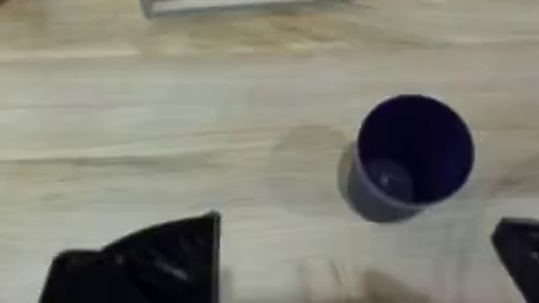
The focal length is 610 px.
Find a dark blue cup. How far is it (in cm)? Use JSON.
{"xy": [412, 165], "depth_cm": 48.4}
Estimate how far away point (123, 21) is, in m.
0.55
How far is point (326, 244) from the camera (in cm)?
48.7
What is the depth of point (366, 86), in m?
0.52
